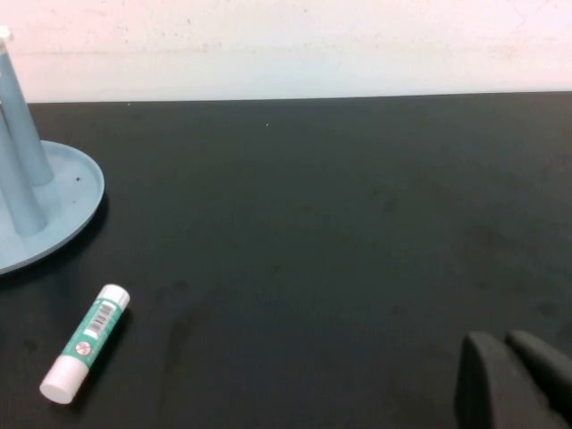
**Question:** If you stretched a string from pixel [147, 400] straight to pixel [286, 177], how long would it be?
[A] 0.309 m
[B] 0.206 m
**Answer:** [B] 0.206 m

**Question:** Which object has the greater depth, pixel [557, 139] or pixel [482, 315]?
[A] pixel [557, 139]
[B] pixel [482, 315]
**Answer:** [A] pixel [557, 139]

**Question:** Figure out whether pixel [234, 267] or pixel [286, 177] is nearer the camera.
[A] pixel [234, 267]
[B] pixel [286, 177]
**Answer:** [A] pixel [234, 267]

**Question:** distance pixel [299, 38] and pixel [354, 228]
[A] 0.453 m
[B] 0.214 m
[C] 2.029 m
[D] 0.958 m
**Answer:** [B] 0.214 m

**Question:** Pixel [147, 400] is how far from the camera?
[A] 0.973 m
[B] 0.416 m
[C] 0.272 m
[D] 0.636 m
**Answer:** [C] 0.272 m

